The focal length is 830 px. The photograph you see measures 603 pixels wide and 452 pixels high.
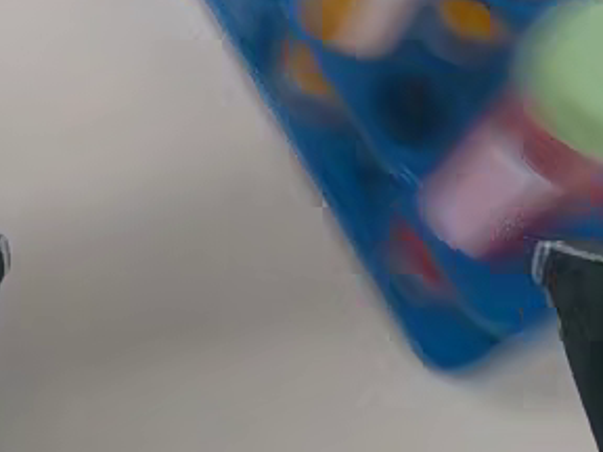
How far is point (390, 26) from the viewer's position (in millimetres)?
233

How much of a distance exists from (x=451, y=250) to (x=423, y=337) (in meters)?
0.04

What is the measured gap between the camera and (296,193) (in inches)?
10.83

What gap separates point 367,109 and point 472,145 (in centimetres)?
4.5

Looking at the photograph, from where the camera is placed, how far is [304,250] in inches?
10.59

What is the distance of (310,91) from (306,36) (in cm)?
3.0

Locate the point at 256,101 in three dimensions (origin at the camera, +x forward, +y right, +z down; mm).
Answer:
(283, -15, -43)

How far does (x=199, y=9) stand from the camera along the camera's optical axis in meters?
0.29

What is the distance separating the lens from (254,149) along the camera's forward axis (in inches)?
10.89

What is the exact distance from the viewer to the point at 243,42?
0.922 ft

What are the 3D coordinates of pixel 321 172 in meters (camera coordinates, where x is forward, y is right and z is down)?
(0.273, 0.006, -0.018)

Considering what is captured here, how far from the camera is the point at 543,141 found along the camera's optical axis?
0.574ft

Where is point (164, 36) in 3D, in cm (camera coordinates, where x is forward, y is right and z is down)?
(28.2, -4.8, -6.6)

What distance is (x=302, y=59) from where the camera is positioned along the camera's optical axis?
0.26m

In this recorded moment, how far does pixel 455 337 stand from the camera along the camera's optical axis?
26.0 centimetres
